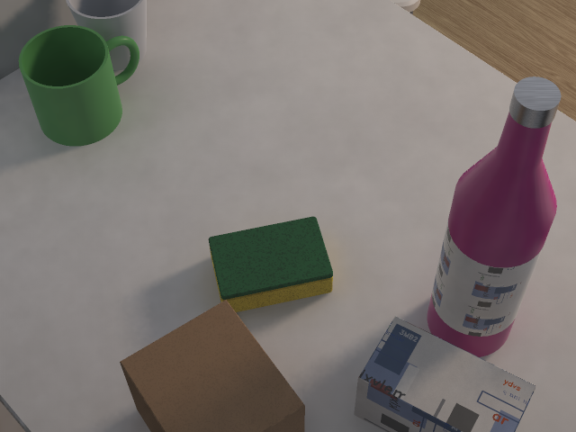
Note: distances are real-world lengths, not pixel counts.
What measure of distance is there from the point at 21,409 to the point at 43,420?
0.024 metres

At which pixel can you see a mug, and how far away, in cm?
(70, 64), 98.3 cm

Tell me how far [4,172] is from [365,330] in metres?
0.409

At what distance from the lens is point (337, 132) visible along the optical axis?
0.968m

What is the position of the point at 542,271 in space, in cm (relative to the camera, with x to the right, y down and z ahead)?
(24.1, 5.2, 86.5)

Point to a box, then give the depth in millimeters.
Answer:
(436, 387), 718 millimeters

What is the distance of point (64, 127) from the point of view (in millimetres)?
938

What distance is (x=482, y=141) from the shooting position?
958mm

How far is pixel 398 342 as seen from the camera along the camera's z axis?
0.741 metres

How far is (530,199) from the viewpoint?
64.6cm

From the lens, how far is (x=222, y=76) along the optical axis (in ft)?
3.339

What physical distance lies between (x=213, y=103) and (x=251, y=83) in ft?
0.164

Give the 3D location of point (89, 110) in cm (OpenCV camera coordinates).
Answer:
(-20.1, -10.7, 92.6)

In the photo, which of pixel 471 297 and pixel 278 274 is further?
pixel 278 274

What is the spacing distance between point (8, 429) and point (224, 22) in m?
0.813

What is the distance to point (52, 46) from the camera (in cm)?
95.5

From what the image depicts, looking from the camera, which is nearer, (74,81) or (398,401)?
(398,401)

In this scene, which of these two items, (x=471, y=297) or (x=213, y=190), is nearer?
(x=471, y=297)

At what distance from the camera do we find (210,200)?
919 mm
